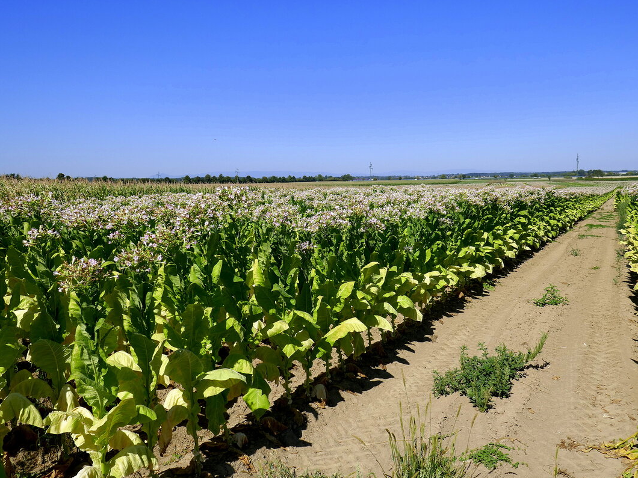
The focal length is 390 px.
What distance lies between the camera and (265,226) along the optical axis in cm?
785

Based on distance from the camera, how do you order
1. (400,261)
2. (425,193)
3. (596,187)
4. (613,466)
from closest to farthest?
1. (613,466)
2. (400,261)
3. (425,193)
4. (596,187)

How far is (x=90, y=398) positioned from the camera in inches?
115

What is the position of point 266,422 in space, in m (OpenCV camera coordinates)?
(-0.52, 1.83, 3.94)

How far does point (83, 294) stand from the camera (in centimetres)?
362

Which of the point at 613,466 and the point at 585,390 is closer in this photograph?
the point at 613,466

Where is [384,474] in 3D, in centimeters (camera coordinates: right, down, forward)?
(52, 187, 309)

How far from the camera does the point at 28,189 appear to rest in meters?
13.7

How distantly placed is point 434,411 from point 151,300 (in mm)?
3058

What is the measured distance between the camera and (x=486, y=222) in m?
10.6

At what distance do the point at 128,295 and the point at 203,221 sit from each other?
2052 millimetres

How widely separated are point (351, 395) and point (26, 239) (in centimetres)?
546

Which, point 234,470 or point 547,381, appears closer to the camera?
point 234,470

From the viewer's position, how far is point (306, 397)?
4485mm

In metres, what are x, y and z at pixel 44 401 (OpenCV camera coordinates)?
(-3.05, 1.81, 4.46)

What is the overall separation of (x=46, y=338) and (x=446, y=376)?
13.5 ft

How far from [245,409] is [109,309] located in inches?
71.2

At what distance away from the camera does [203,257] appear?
5136 mm

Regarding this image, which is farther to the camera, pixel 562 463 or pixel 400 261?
pixel 400 261

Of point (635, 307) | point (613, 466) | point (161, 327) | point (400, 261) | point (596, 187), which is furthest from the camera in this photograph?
point (596, 187)

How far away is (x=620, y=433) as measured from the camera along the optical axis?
3634 millimetres

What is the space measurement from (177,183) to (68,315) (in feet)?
104

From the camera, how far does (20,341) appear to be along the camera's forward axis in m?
5.59
